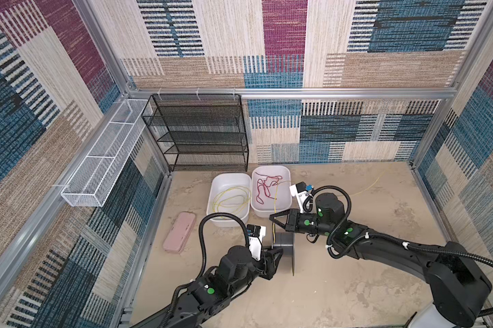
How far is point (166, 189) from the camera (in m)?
1.184
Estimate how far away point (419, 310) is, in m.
0.825
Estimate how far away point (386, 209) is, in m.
1.057
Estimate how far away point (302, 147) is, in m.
1.215
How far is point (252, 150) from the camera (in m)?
1.210
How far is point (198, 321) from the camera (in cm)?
54.8
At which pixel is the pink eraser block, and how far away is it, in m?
(176, 240), 0.954 m
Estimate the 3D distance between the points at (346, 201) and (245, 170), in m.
0.532
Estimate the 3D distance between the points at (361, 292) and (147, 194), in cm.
92.6
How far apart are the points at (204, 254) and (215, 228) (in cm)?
36.5
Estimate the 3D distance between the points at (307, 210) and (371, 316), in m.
0.404
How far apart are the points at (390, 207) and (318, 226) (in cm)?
52.9
